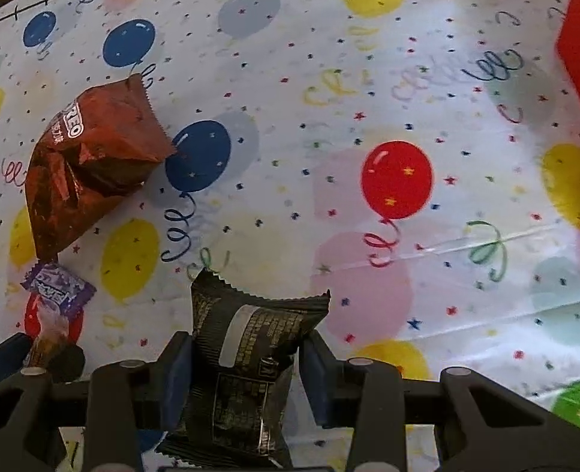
How much more distant from the viewpoint is point (44, 256) than point (40, 416)? (in cm) 13.6 cm
How much more distant from the viewpoint is point (255, 110) than point (351, 300)? (in cm) 5.0 cm
From point (343, 20), how far is point (40, 416)? (in cm) 26.7 cm
Is distance camera to point (108, 130) smaller than 33 cm? True or false? True
